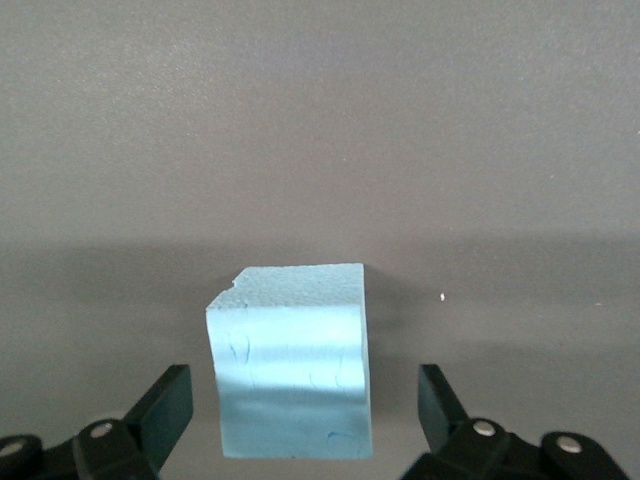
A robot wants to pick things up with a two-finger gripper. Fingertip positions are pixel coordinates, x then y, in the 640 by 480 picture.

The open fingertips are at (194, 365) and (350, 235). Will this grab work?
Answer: No

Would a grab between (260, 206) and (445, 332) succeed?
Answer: No

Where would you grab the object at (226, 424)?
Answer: [[210, 281], [387, 401]]

